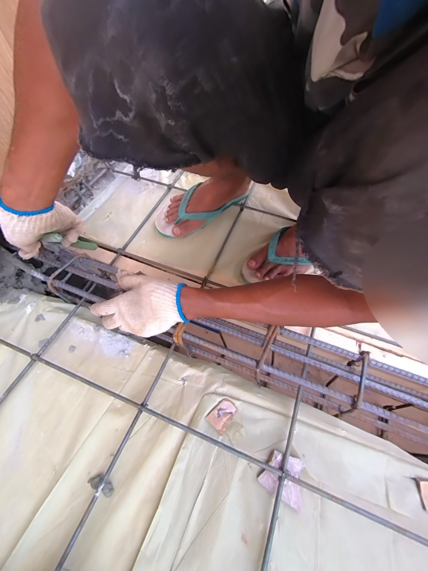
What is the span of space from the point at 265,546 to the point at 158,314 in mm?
339

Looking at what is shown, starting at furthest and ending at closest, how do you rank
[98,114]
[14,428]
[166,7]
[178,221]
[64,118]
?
[178,221] > [14,428] > [64,118] > [98,114] > [166,7]

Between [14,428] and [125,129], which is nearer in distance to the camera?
[125,129]

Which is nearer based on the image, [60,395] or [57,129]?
[57,129]

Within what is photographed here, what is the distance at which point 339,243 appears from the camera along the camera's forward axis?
27.3 cm

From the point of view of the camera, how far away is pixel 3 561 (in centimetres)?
27.6

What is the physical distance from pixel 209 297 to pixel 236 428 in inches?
8.51

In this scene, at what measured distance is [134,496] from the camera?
31.5 cm

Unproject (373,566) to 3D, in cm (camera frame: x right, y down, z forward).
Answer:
(19.6, 34.6, 27.3)

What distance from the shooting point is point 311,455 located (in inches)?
13.49

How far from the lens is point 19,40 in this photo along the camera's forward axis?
8.40 inches

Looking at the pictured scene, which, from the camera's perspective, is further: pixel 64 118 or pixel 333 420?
pixel 333 420

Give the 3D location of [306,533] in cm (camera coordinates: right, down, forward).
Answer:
(12.4, 33.2, 29.8)

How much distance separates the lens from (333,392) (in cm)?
33.5

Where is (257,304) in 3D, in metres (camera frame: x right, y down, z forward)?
(0.065, 0.028, 0.330)

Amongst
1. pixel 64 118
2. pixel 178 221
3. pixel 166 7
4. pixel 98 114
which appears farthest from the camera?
pixel 178 221

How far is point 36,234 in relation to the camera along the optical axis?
36.9 centimetres

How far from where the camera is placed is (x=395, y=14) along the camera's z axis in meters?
0.119

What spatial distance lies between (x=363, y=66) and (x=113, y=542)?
56.4 cm

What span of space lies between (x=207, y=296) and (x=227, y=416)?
20.5 cm

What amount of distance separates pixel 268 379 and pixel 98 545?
12.64 inches

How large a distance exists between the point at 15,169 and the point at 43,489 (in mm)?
444

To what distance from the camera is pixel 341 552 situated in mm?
285
